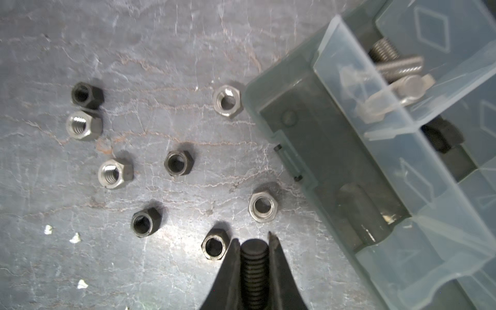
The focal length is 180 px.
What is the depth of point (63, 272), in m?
0.168
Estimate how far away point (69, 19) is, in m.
0.174
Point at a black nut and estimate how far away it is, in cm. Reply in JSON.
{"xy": [86, 95], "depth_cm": 16.6}
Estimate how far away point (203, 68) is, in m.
0.163
